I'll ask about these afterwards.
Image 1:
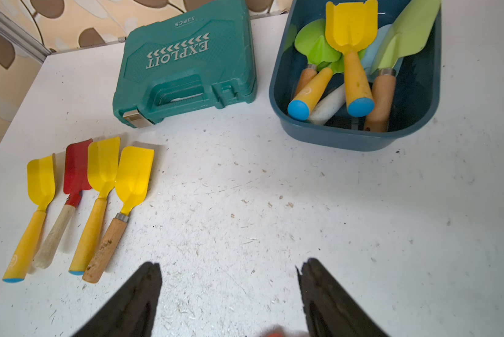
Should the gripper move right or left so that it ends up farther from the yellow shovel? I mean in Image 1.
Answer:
Left.
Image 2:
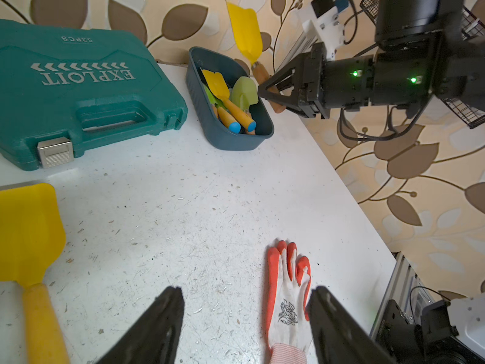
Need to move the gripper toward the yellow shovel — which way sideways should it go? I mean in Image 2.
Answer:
Left.
